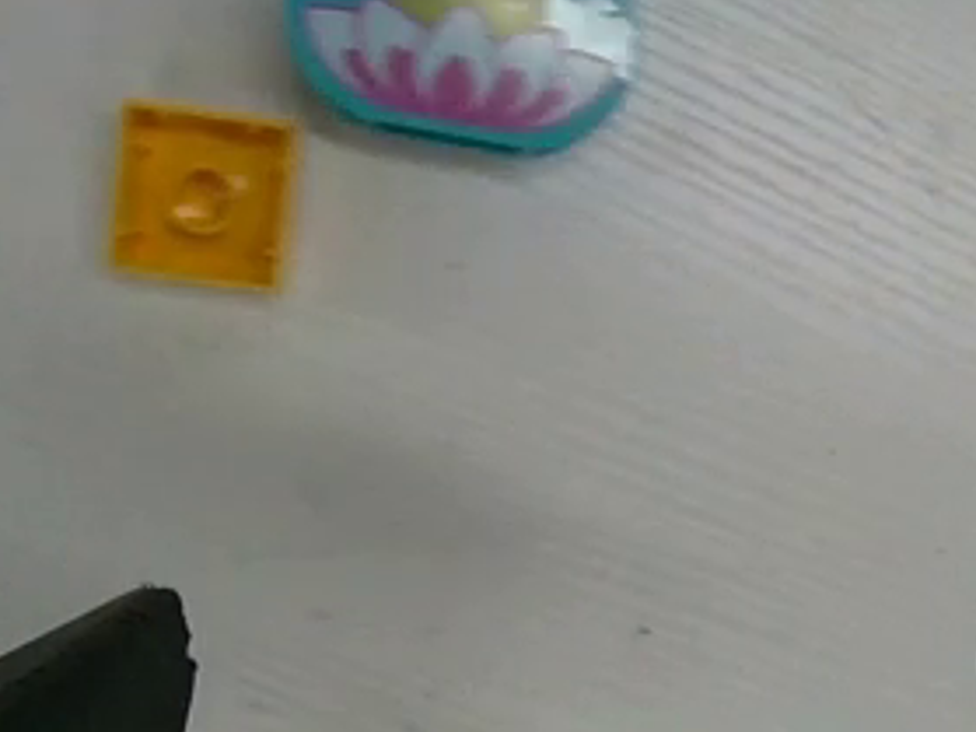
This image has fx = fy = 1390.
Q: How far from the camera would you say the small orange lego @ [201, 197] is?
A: About 25.6 cm.
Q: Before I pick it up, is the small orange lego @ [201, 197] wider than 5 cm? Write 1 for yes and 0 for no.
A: 0
